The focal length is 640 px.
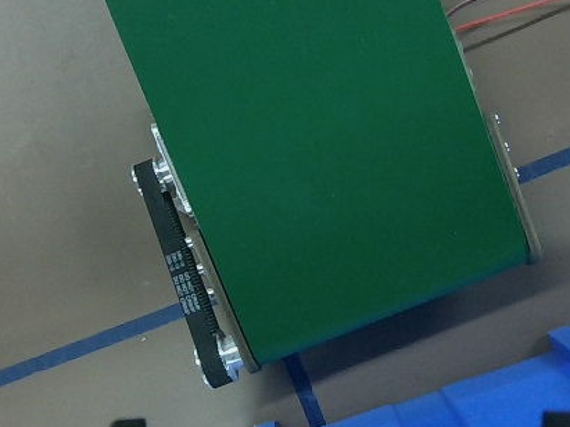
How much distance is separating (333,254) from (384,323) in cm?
10.0

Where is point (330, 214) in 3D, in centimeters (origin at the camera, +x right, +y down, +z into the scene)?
(2.2, 0.0, 31.4)

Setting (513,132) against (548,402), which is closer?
(548,402)

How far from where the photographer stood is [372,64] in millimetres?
303

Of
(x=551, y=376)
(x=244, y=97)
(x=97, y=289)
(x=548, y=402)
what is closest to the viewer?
(x=244, y=97)

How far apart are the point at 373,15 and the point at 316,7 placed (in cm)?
2.7

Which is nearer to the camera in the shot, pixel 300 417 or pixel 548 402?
pixel 548 402

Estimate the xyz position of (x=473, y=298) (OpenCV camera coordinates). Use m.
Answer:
(0.116, 0.052, 0.394)

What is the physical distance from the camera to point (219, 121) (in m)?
0.307

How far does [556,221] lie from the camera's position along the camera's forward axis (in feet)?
1.271

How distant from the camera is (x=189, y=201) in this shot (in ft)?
1.027

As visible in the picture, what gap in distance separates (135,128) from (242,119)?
100 millimetres

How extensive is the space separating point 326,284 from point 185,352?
12.5 cm

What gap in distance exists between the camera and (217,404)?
402 millimetres

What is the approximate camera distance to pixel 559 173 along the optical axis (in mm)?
384

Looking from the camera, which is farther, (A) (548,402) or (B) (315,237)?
(A) (548,402)

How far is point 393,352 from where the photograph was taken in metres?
0.398

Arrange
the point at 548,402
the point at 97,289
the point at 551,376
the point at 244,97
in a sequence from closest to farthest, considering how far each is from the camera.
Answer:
the point at 244,97
the point at 548,402
the point at 551,376
the point at 97,289

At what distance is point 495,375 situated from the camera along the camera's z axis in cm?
39.1

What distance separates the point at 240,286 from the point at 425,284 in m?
0.091

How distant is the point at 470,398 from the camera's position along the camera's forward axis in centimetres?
37.0

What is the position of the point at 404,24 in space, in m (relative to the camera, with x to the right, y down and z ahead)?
(0.056, -0.090, 0.300)

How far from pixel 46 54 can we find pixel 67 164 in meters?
0.065
